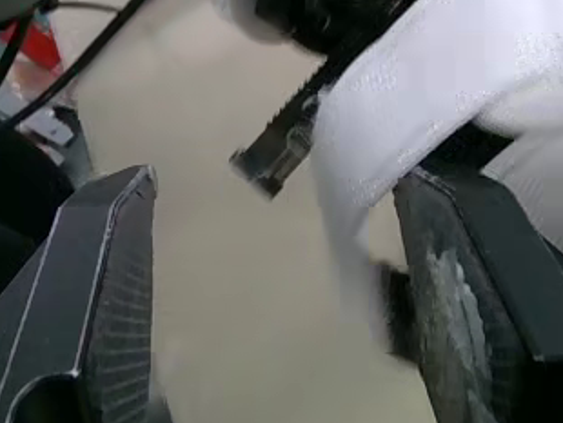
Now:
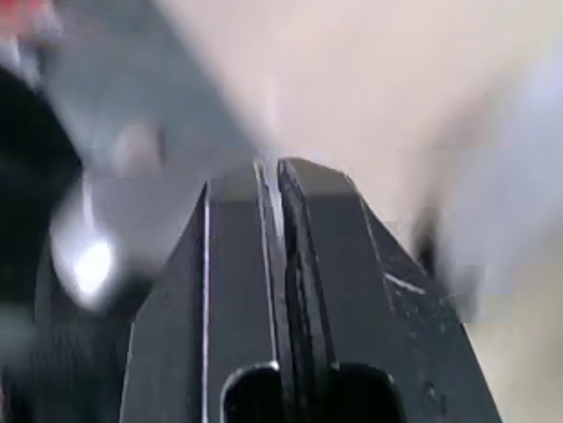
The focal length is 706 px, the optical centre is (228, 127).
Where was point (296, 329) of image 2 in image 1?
on the gripper
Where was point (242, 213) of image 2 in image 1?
on the gripper
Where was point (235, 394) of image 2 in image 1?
on the gripper
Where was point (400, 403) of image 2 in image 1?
on the gripper
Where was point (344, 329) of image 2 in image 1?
on the gripper
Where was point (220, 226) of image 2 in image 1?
on the gripper
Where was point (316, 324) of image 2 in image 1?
on the gripper
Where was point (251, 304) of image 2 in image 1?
on the gripper
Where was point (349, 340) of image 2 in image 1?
on the gripper
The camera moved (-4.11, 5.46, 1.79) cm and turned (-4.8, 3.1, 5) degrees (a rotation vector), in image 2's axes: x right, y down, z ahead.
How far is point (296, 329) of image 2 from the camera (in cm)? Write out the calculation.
Match in image 1: it moves with the camera, so can't triangulate
Estimated depth ~ 6.9 cm
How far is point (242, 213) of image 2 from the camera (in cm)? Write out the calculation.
Match in image 1: it moves with the camera, so can't triangulate
Estimated depth ~ 7.9 cm
